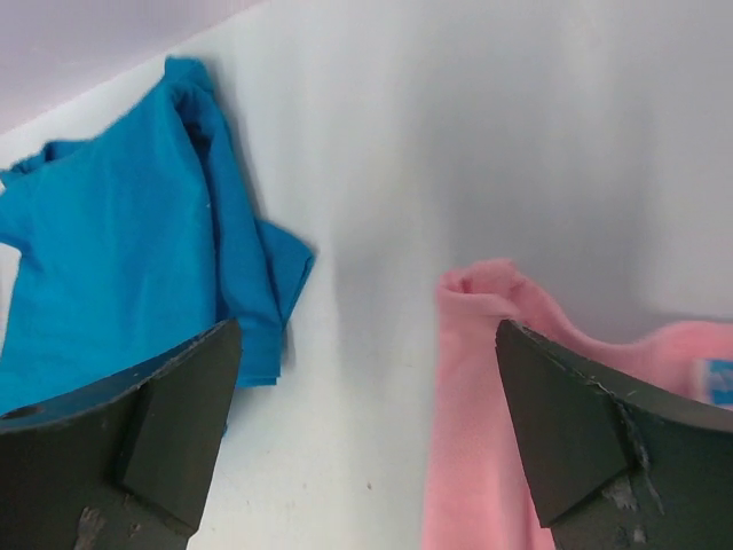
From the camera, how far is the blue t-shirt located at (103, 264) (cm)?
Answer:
23.7 centimeters
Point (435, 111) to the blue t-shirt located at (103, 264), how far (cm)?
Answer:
18.8 centimeters
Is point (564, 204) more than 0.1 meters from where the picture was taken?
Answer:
yes
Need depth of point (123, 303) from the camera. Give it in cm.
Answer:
23.1 centimeters
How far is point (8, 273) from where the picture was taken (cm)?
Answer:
35.7 centimeters
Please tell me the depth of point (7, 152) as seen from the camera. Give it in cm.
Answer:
35.9 centimeters
